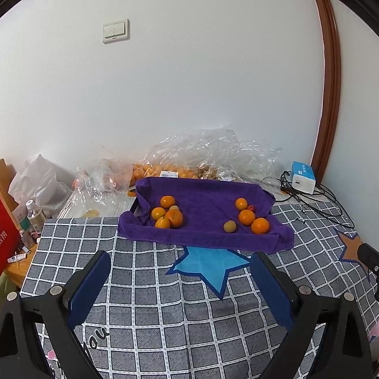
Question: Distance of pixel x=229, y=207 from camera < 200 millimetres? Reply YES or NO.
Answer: NO

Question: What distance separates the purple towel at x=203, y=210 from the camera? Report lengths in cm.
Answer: 44.5

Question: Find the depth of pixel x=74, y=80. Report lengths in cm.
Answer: 44.2

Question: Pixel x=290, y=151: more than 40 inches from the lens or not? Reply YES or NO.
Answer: NO

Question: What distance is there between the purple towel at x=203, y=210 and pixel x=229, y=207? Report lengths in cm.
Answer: 7.0

